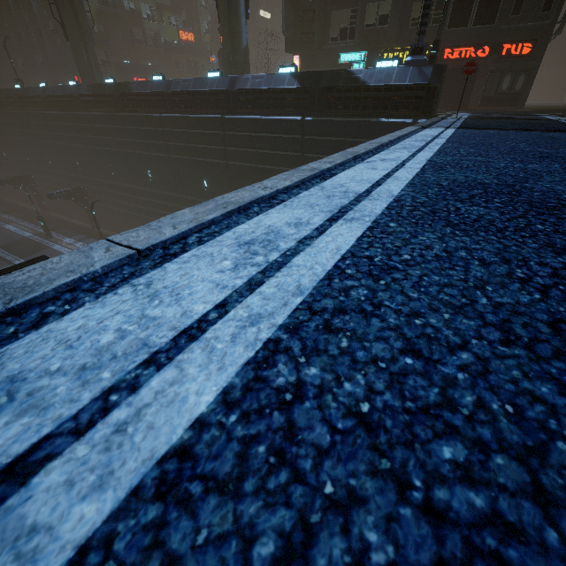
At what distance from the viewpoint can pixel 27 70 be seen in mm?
42875

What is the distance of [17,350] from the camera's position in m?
0.87

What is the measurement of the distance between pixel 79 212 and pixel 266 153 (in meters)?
29.8

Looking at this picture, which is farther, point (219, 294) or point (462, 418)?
point (219, 294)

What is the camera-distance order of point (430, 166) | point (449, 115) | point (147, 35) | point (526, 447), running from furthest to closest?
point (147, 35)
point (449, 115)
point (430, 166)
point (526, 447)

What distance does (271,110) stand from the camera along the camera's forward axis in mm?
17203

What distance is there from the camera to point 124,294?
1118mm

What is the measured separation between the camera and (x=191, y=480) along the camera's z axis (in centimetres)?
54

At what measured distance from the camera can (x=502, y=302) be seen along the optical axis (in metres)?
1.01

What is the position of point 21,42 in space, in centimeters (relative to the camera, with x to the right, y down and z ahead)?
(-3841, -3529, 4159)

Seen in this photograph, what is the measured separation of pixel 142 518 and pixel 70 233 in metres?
40.6

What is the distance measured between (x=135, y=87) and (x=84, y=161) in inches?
476

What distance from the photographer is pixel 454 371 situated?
0.75m

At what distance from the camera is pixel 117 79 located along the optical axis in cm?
4022

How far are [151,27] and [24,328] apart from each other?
195 ft

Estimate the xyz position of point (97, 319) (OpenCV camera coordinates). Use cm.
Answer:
(-63, 12, 96)

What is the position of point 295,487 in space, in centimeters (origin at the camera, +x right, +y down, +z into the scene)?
(2, 38, 53)

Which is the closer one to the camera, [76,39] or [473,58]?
[473,58]

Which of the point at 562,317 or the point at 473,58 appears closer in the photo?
the point at 562,317

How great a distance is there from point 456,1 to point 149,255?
26.5 m

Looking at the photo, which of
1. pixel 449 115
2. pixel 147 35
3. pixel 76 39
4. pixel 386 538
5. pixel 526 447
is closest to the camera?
pixel 386 538

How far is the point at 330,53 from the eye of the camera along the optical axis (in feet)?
77.1

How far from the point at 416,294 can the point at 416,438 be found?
577mm
